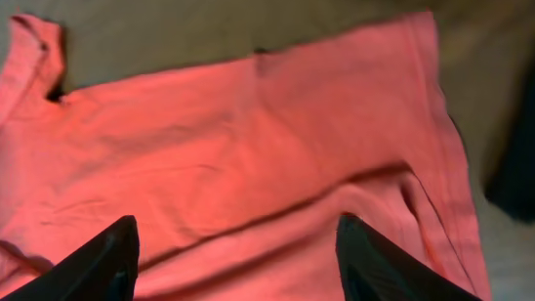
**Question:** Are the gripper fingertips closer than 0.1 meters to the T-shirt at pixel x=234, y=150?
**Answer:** No

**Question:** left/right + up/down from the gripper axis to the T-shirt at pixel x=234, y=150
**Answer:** Left: 0.002 meters and down: 0.078 meters

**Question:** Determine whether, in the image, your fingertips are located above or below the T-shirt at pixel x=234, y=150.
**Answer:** Below

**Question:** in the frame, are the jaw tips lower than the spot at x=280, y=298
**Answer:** No

